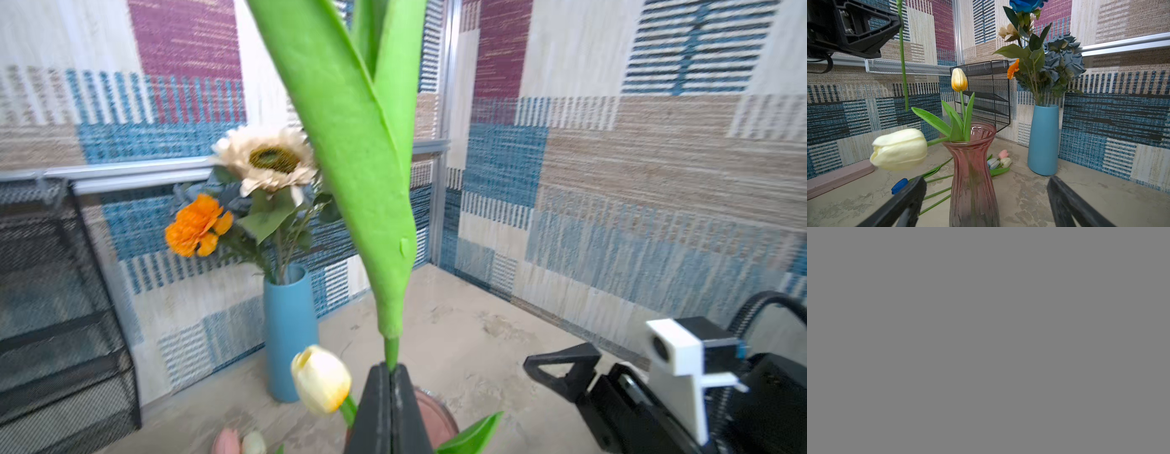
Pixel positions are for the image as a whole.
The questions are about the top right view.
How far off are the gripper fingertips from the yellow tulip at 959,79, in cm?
20.2 centimeters
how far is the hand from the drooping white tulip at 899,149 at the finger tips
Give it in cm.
8.3 centimeters
